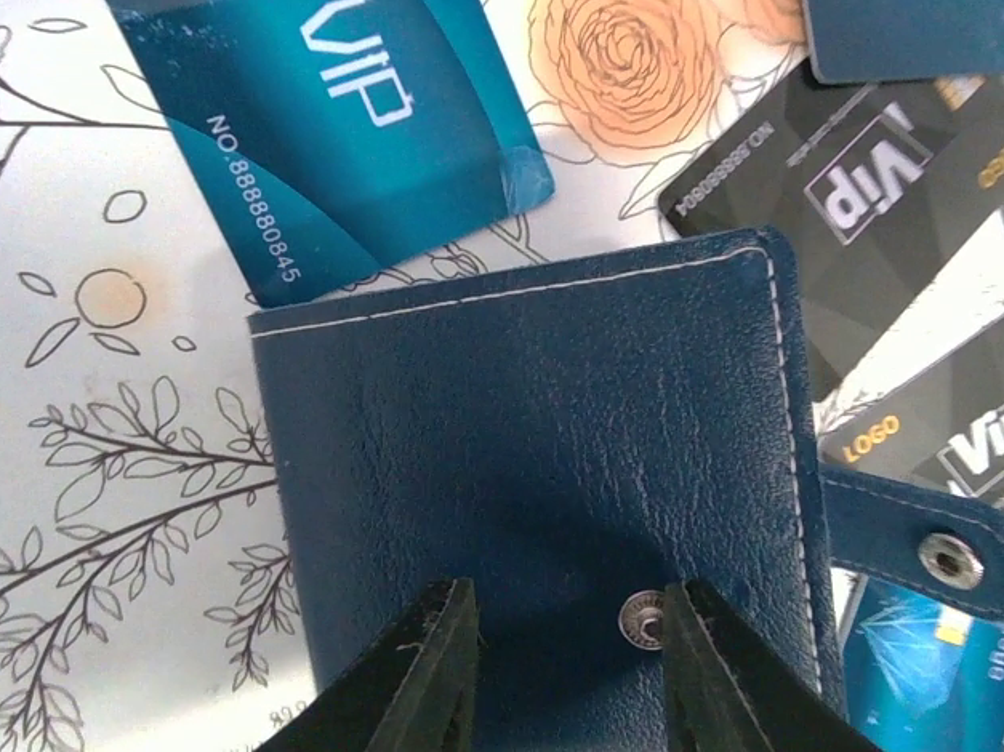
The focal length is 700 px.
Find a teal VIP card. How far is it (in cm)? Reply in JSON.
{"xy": [337, 95], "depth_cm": 11.1}
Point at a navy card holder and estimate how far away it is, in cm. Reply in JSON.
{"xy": [543, 431], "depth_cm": 9.6}
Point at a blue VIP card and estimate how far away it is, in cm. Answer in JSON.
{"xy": [935, 664], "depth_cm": 15.5}
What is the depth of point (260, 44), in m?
0.107
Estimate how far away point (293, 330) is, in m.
0.096
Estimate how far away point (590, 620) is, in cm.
9.7
